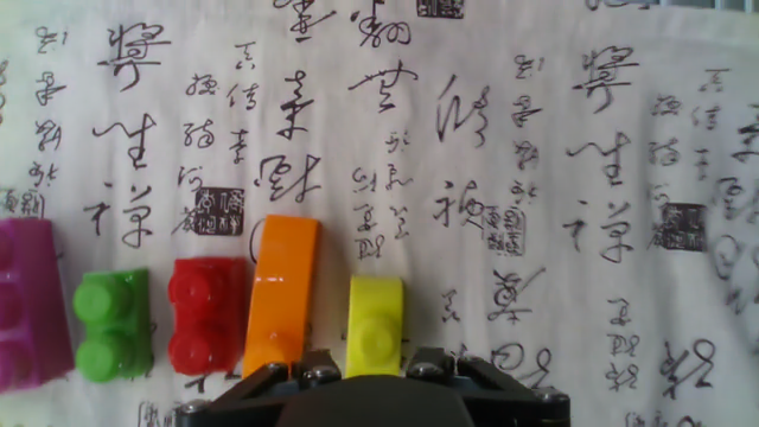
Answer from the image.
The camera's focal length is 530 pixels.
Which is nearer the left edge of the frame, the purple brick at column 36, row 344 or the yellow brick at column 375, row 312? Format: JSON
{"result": "the purple brick"}

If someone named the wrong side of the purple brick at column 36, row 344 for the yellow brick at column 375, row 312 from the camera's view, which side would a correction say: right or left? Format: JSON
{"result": "right"}

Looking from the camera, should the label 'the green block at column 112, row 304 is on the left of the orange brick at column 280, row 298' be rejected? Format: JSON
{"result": "no"}

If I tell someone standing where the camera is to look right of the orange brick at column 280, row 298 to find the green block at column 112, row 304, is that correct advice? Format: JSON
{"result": "no"}

